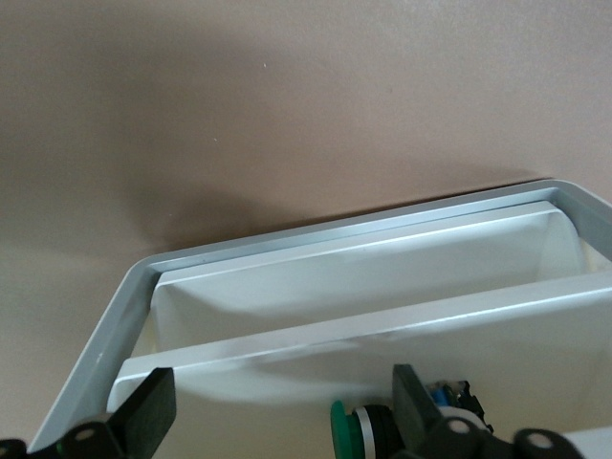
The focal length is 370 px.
For this image, determine the depth of the green-capped button @ (343, 435). Answer in centimetres.
17.8cm
For this image, determine the depth of the spot at pixel (464, 227). Answer in centimetres.
23.7cm
For this image, determine the depth of the spot at pixel (264, 335). Answer in centimetres.
19.2cm
For this image, determine the depth of the spot at pixel (426, 34). Answer in centimetres.
18.9cm
For this image, determine the depth of the spot at pixel (593, 339). Answer in centimetres.
18.6cm
For this image, determine the depth of the spot at pixel (448, 183). Answer in centimetres.
23.8cm
